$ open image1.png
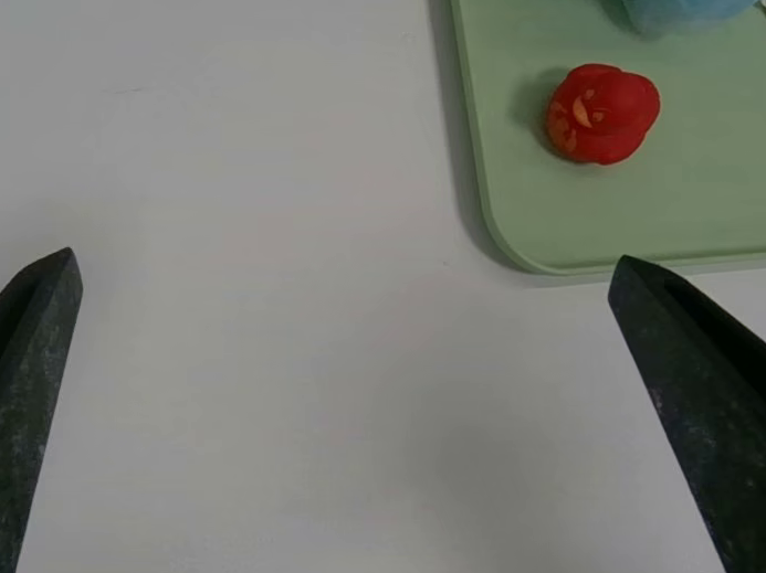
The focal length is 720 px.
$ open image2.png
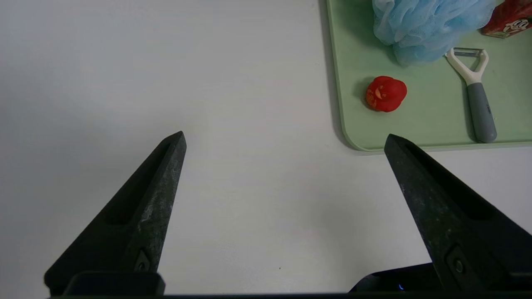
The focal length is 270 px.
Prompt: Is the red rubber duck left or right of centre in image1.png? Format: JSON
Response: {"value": "right"}

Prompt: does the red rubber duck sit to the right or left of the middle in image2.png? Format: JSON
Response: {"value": "right"}

